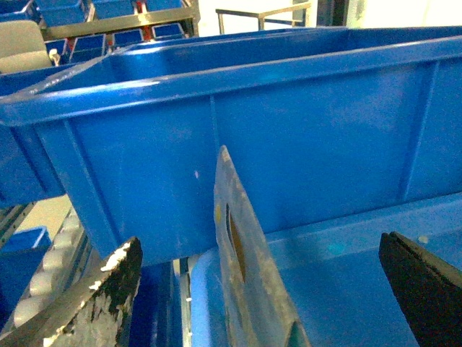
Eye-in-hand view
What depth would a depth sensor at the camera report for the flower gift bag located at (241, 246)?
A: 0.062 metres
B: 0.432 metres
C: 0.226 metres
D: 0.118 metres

D

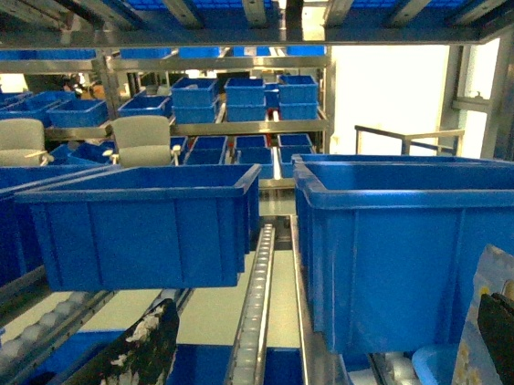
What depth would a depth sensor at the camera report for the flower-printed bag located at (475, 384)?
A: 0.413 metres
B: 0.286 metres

B

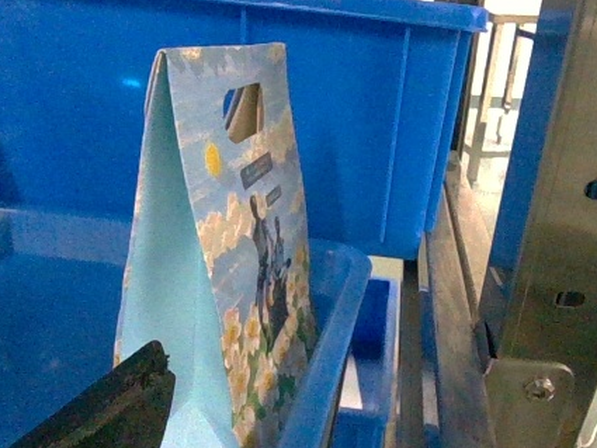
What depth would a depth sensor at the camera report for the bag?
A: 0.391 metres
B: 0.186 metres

B

